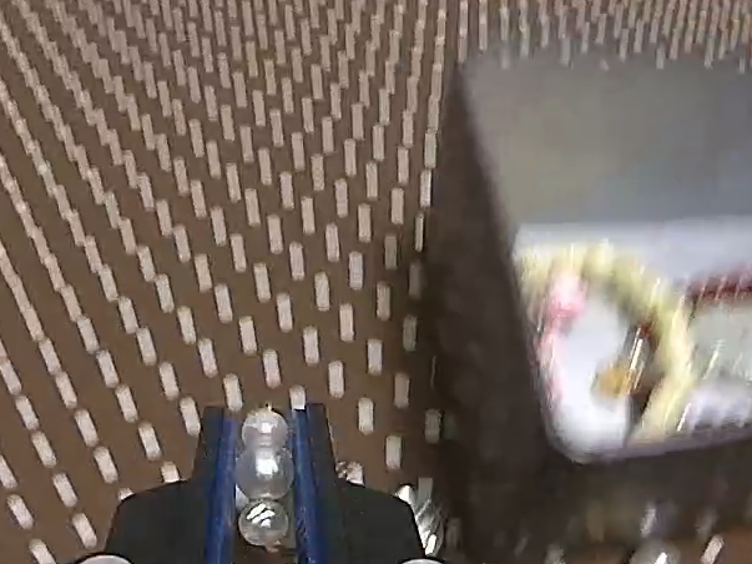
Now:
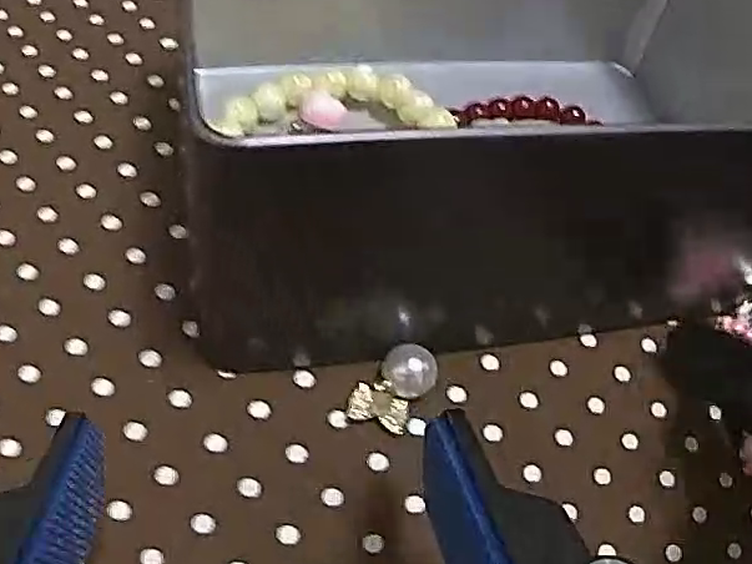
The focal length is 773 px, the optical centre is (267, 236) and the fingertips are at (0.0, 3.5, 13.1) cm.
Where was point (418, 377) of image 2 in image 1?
out of view
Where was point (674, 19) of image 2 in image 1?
out of view
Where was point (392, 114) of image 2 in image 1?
[626, 297]
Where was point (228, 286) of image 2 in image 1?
[519, 502]
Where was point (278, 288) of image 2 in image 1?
[554, 500]
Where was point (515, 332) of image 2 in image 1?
[733, 516]
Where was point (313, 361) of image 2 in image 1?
[564, 555]
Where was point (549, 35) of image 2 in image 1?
[751, 187]
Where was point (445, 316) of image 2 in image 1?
[678, 509]
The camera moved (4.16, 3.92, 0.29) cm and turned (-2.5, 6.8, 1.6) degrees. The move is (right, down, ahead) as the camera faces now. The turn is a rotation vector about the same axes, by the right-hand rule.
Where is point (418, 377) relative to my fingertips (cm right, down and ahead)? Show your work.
Same point in image 1: out of view, so can't triangulate
Depth ~ 15.6 cm
Right of the camera = (x - centre x) * depth / focal length = (418 - 267) * 15.6 / 773 = 3.0 cm
Down from the camera = (y - centre y) * depth / focal length = (377 - 236) * 15.6 / 773 = 2.8 cm
From the fingertips = (right, down, depth) - fingertips = (3.0, 2.8, 15.6) - (0.0, 3.5, 13.1) = (3.0, -0.7, 2.5) cm
Between the fingers? no
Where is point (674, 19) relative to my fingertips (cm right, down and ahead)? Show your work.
Same point in image 1: out of view, so can't triangulate
Depth ~ 20.0 cm
Right of the camera ~ 12.1 cm
Down from the camera ~ -6.4 cm
From the fingertips = (right, down, depth) - fingertips = (12.1, -6.4, 20.0) - (0.0, 3.5, 13.1) = (12.1, -9.9, 6.9) cm
Between the fingers? no
